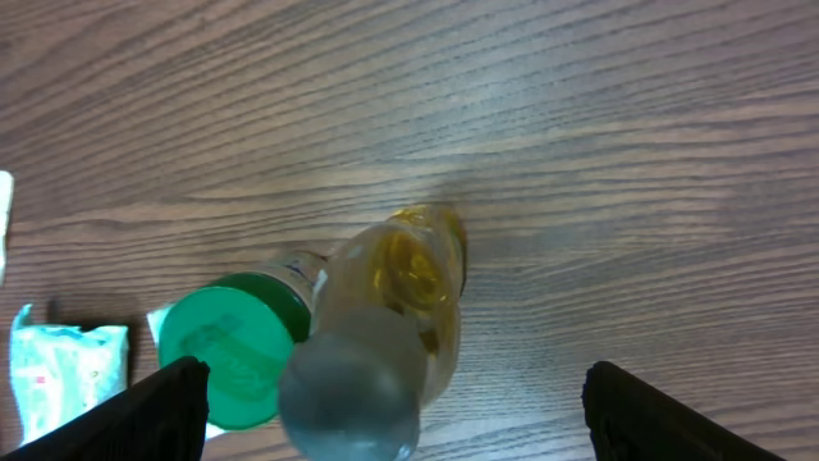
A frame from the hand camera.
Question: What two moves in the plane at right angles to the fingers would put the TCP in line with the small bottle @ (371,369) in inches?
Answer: 0.3 inches to the left and 0.5 inches up

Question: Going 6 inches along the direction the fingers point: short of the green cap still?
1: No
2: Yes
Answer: 1

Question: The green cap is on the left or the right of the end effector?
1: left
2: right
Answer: 1

